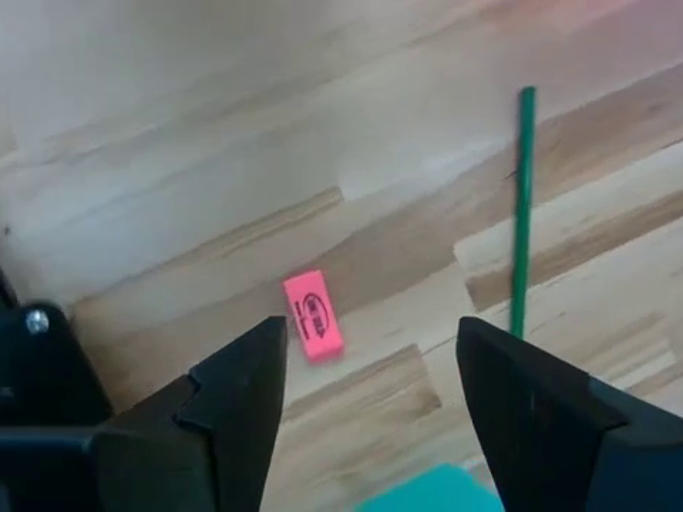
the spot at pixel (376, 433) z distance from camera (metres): 0.27
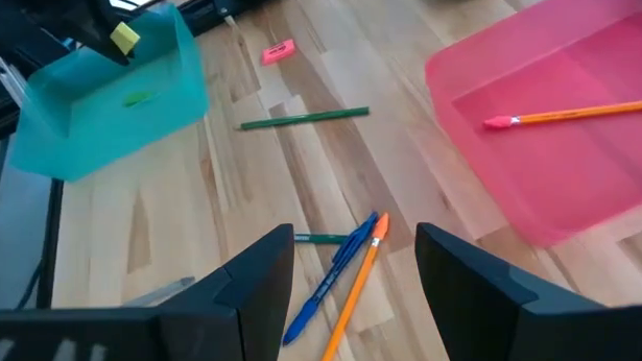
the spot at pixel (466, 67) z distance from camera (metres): 0.33
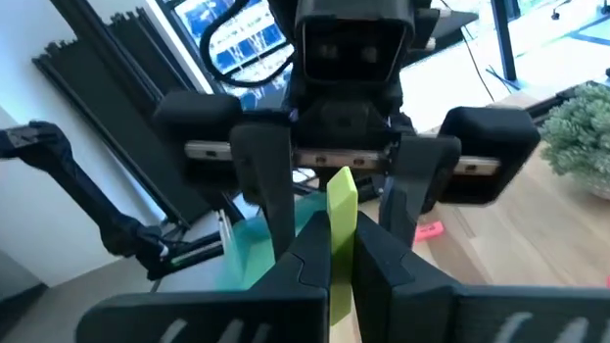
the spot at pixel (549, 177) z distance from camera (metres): 0.48
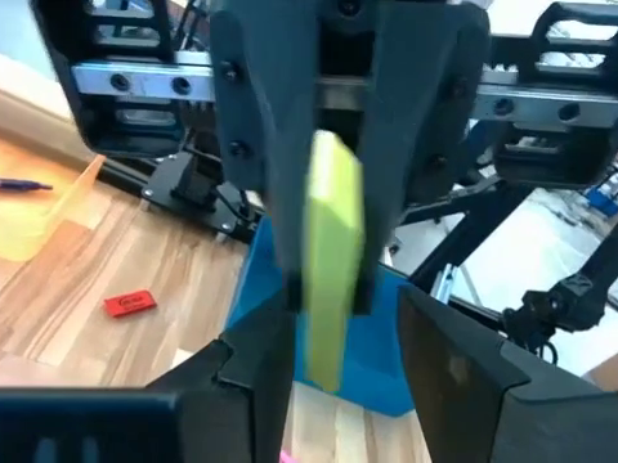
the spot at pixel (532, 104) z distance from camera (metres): 0.13
